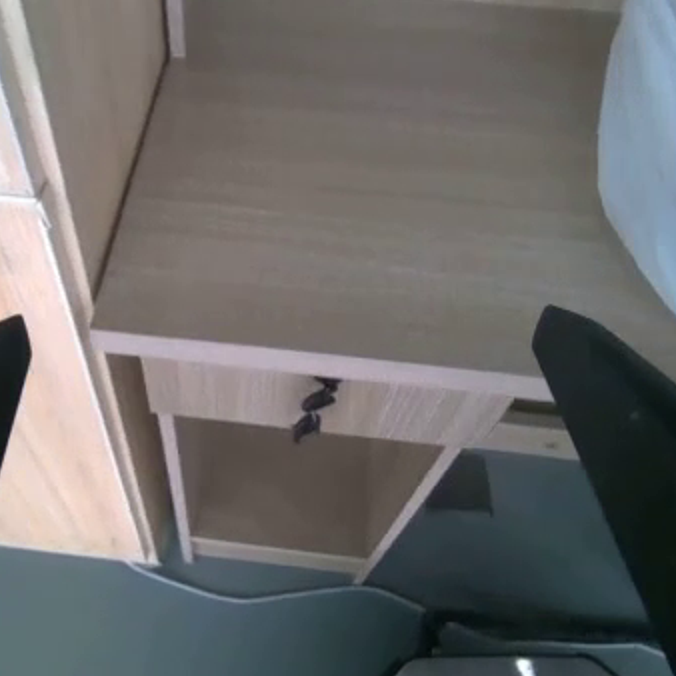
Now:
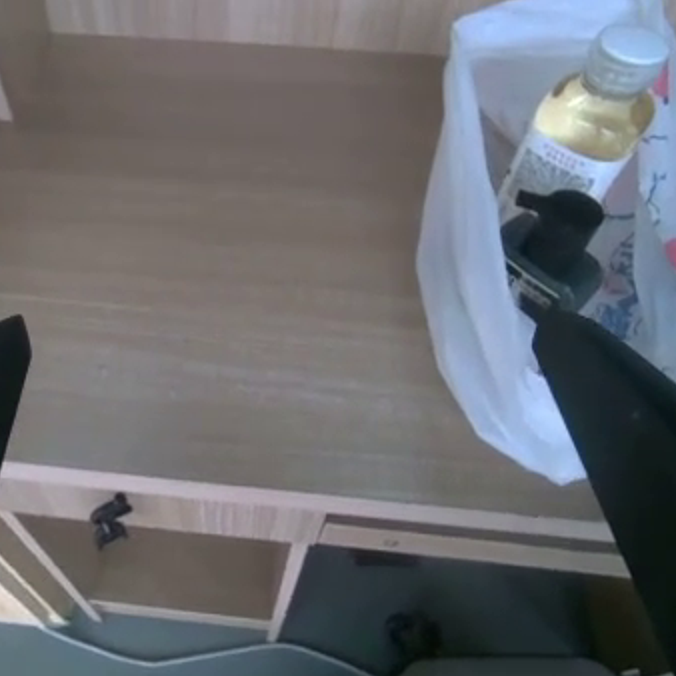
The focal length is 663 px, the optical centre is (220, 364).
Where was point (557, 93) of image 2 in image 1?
out of view
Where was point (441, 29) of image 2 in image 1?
out of view
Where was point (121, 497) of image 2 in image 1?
[331, 382]
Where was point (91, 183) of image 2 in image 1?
[267, 113]
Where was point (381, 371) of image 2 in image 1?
[564, 278]
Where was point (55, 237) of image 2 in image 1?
[244, 158]
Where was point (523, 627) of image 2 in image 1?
[596, 573]
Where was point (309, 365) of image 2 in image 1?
[498, 271]
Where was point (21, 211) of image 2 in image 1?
[207, 135]
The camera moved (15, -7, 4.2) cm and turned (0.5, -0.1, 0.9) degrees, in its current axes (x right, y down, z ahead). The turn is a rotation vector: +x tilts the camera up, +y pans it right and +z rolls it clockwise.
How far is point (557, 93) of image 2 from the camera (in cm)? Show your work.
Match in image 1: out of view, so can't triangulate
Estimated depth ≈ 40.6 cm
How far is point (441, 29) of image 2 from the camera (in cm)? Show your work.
Match in image 1: out of view, so can't triangulate
Estimated depth ≈ 63.9 cm
